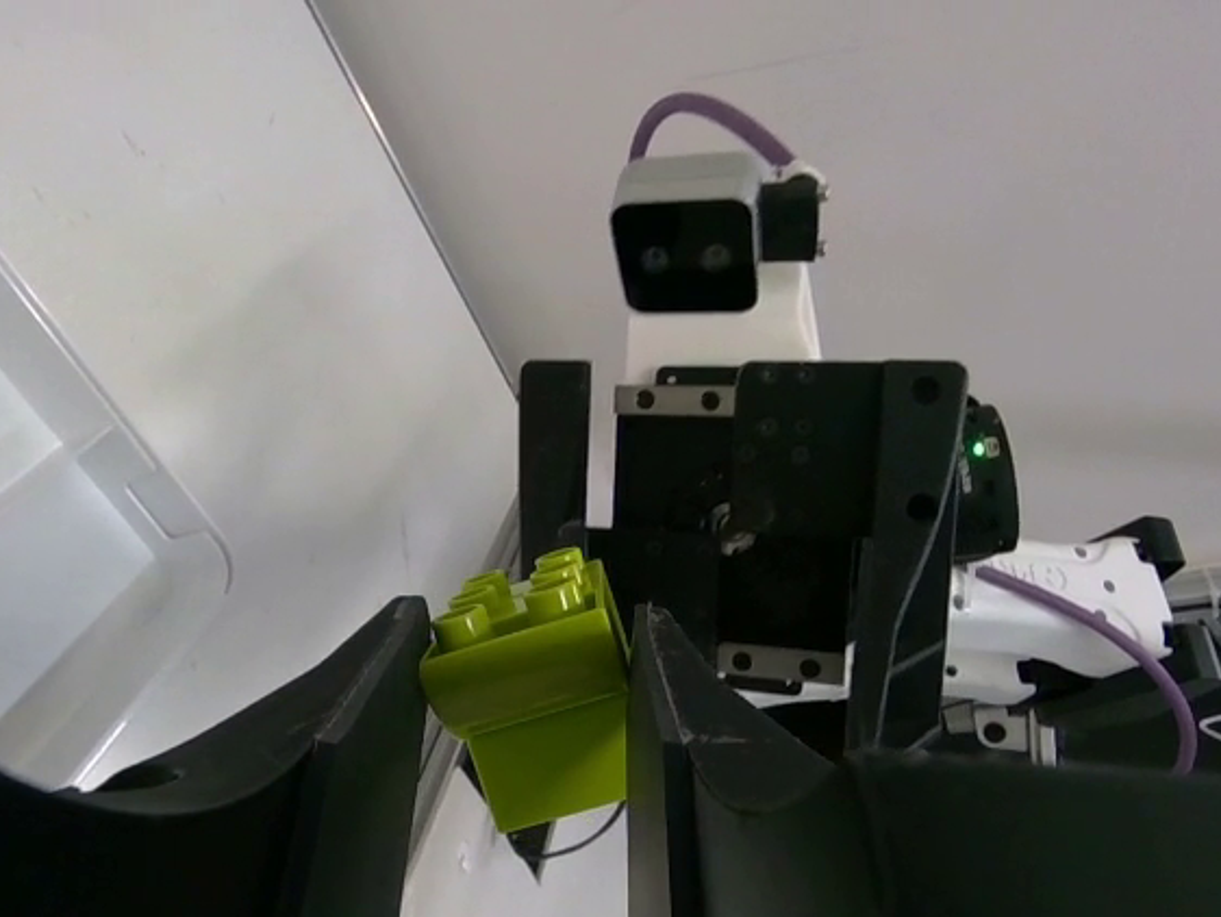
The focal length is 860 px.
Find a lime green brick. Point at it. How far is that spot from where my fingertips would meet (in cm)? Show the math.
Where the fingertips would meet: pixel (512, 625), depth ≈ 14.9 cm
Lime green brick: pixel (526, 679), depth ≈ 13.4 cm
Ahead = object depth - fingertip depth = 13.4 - 14.9 = -1.5 cm
Right of the fingertips ≈ 0.3 cm
Down from the fingertips ≈ 0.7 cm
Distance = √(ahead² + right² + down²) = √((-1.5)² + 0.3² + 0.7²) = 1.7 cm
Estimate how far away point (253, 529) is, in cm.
43.9
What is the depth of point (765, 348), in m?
0.262
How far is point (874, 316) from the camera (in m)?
0.685
